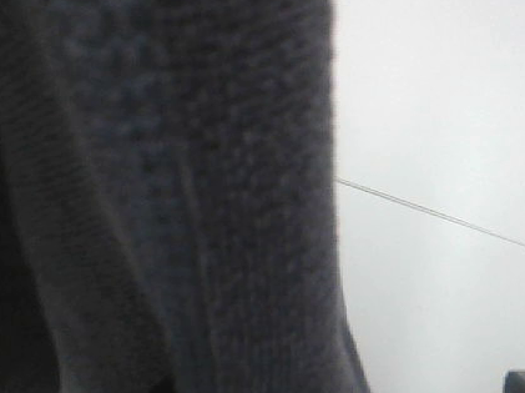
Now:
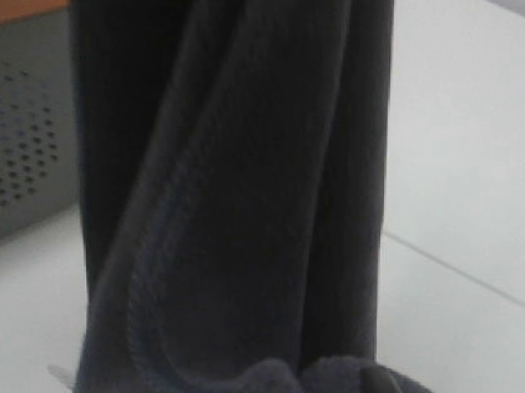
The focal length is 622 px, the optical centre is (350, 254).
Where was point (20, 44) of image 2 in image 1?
out of view
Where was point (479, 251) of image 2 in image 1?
[346, 151]
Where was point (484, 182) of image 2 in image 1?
[343, 71]
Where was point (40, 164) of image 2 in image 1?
out of view
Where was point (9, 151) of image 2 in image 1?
out of view
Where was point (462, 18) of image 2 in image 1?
out of view
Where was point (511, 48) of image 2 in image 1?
out of view
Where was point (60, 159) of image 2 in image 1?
out of view
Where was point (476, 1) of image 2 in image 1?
out of view
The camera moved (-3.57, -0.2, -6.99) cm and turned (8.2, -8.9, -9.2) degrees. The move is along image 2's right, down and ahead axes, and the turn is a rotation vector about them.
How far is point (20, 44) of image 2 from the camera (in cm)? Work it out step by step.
Match in image 1: out of view, so can't triangulate
Estimated depth ≈ 36.5 cm
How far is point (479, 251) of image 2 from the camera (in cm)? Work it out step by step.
Match in image 1: (346, 151)
Lens distortion: small
With the camera's turn undone = (346, 151) rotated by (-8.2, 8.9, 9.2) degrees = (452, 248)
Shift in x = 452 - 479 = -27 px
Pixels from centre = 452 - 350 = 102 px
Depth = (focal length · move right - pixels from centre · move ahead) / shift = (622 · (-3.57) - 102 · (-6.99)) / (-27) = (-2220.54 - (-712.98)) / (-27) = -1507.56 / (-27) = 55.8 cm
